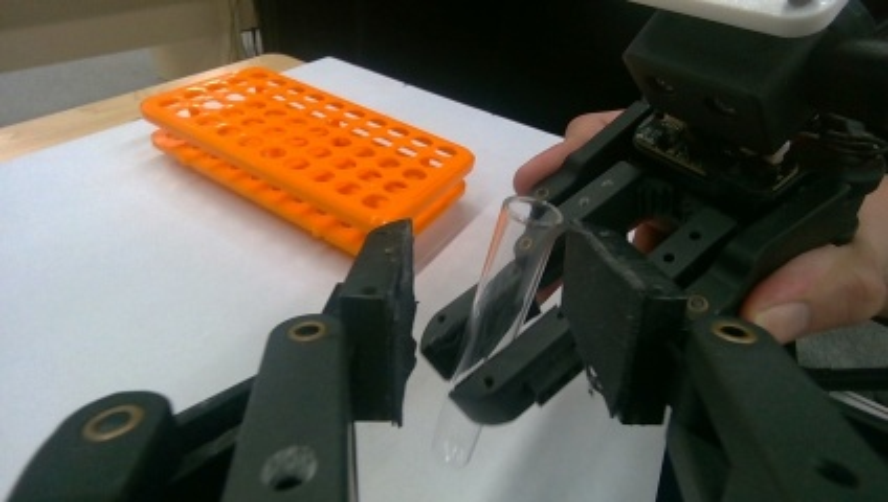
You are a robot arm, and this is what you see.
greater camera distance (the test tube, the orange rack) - the orange rack
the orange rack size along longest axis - 24.5 centimeters
